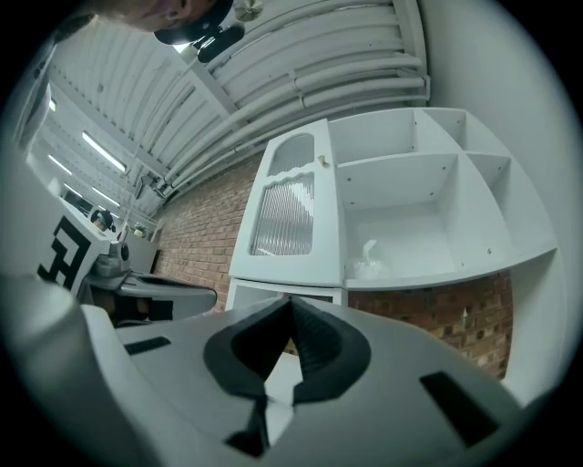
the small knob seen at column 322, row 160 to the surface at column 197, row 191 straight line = 76.8 inches
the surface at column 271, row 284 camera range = 11.8 inches
